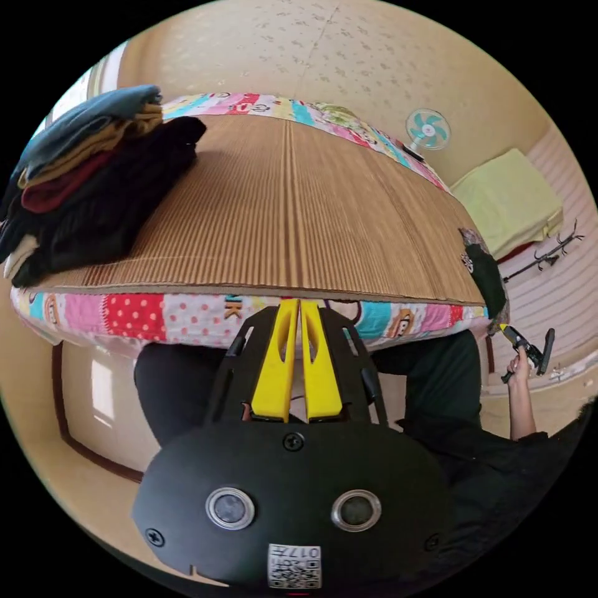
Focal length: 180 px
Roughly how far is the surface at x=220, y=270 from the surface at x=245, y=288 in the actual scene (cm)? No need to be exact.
5 centimetres
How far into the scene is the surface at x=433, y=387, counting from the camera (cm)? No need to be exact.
37 centimetres
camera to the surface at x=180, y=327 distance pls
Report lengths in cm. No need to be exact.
23 centimetres
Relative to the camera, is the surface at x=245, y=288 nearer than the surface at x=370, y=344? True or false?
true
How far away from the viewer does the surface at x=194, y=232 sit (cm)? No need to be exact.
26 centimetres
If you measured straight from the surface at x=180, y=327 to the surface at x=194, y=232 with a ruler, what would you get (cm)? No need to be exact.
17 centimetres
